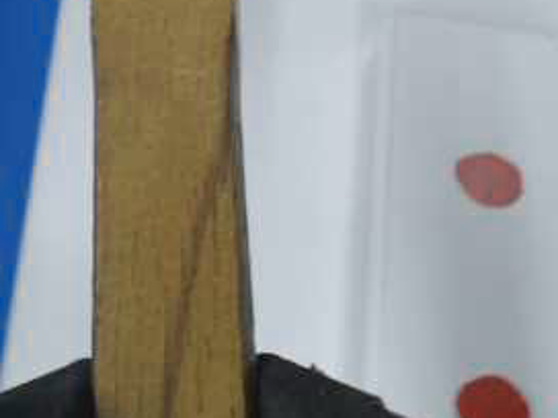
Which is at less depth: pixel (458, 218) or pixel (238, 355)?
Pixel (238, 355).
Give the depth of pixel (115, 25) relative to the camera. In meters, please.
0.146 metres, roughly.
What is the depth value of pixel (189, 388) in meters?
0.129 metres from the camera.
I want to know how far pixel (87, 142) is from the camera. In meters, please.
Estimated at 0.335 metres.
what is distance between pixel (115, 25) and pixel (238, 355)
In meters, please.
That's roughly 0.040 metres.
